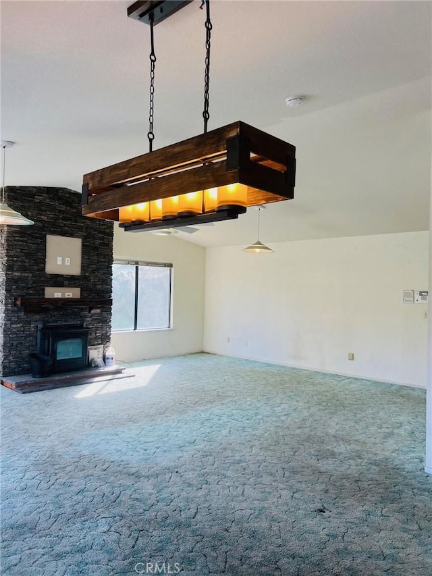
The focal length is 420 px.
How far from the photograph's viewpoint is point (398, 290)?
22.0 feet

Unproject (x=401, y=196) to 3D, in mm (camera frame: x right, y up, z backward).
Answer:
(2356, 1163, -5277)

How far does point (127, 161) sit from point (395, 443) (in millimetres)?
3781

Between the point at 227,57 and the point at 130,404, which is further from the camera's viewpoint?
the point at 130,404

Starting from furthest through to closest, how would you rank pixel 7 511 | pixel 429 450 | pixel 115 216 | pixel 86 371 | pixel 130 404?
pixel 86 371, pixel 130 404, pixel 429 450, pixel 7 511, pixel 115 216

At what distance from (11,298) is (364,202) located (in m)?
5.19

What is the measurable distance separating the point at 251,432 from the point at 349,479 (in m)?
1.23

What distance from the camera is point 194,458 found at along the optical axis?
3.62m

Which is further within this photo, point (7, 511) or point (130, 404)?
point (130, 404)

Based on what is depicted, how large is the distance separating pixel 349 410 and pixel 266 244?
4.17 metres

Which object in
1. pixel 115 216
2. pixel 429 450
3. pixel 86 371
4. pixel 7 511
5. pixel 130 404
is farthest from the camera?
pixel 86 371

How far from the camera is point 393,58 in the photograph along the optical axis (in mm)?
2449

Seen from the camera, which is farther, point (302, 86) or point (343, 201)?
point (343, 201)

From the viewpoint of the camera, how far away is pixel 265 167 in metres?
1.49

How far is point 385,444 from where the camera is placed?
13.3 feet

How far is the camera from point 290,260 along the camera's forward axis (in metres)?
8.11

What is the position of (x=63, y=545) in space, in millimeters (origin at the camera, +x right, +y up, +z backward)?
(-871, -1475, -2383)

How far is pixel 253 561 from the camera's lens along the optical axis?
228 centimetres

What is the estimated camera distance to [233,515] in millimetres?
2740

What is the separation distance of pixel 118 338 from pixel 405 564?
634cm

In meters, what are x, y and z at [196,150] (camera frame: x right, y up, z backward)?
(-0.07, 0.48, -1.46)

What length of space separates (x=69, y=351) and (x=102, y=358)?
703mm

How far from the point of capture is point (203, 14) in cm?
204
